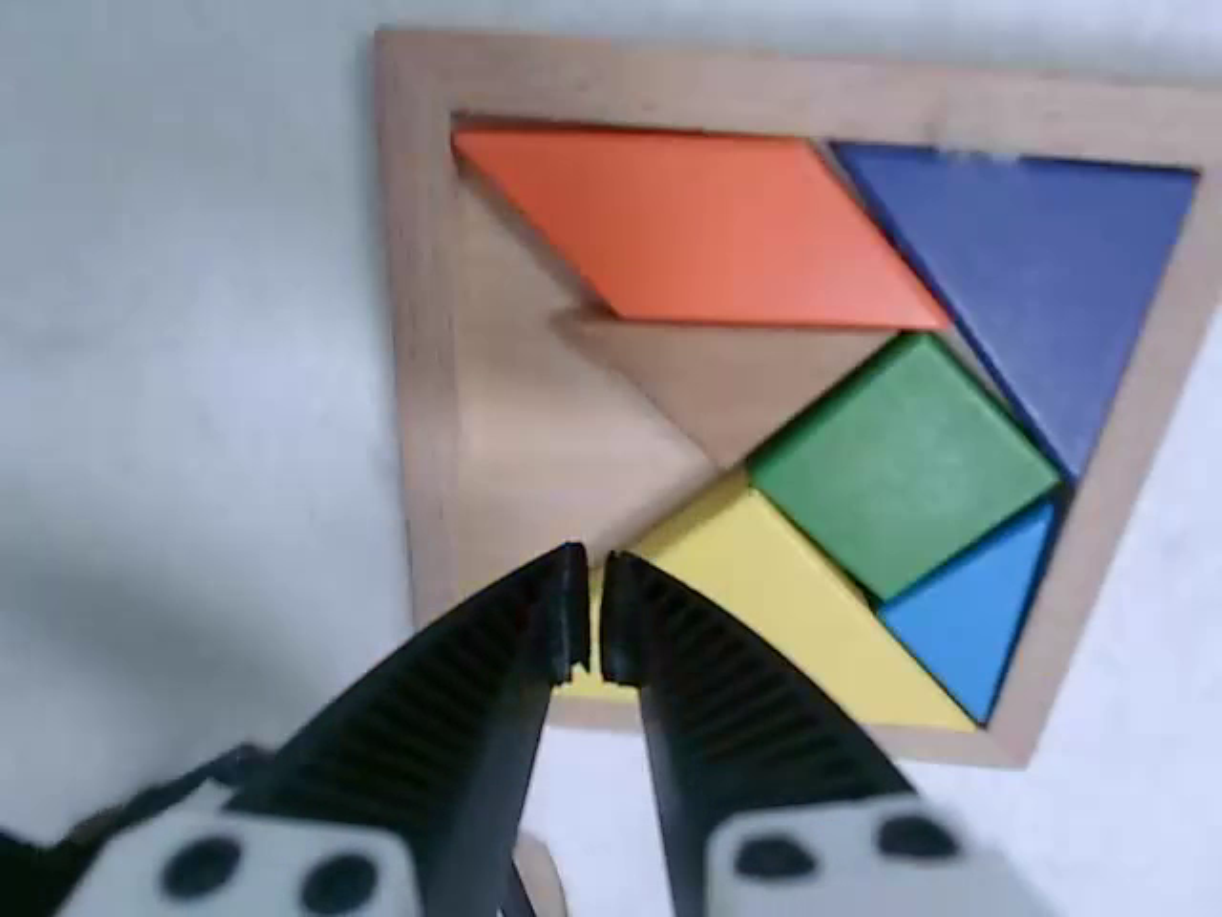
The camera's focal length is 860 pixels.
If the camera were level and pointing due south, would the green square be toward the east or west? west
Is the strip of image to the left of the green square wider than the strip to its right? yes
